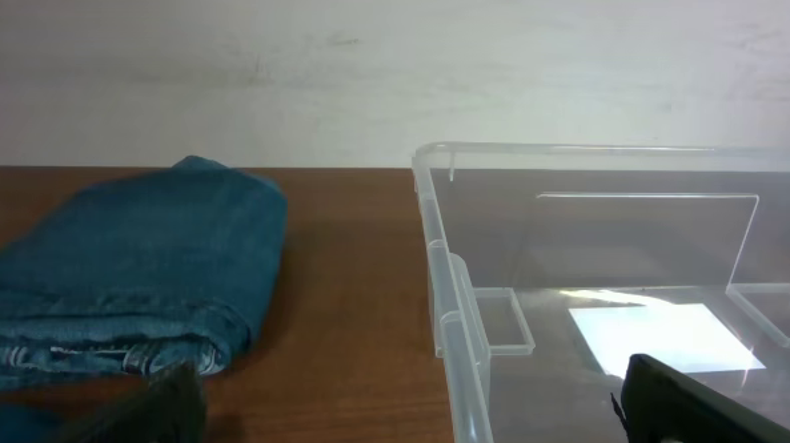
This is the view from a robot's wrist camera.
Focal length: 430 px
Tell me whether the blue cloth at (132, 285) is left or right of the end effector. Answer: left
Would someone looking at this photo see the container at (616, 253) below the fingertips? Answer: no
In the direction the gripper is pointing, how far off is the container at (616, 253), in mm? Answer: 267 millimeters
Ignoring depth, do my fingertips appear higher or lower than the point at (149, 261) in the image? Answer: lower
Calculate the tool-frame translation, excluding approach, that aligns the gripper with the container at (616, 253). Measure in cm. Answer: 17.9 centimeters to the right / 11.9 centimeters down
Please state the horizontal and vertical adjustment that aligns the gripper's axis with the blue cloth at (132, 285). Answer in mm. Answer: 204 millimeters to the left / 101 millimeters down
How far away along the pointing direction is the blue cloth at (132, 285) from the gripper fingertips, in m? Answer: 0.187 meters
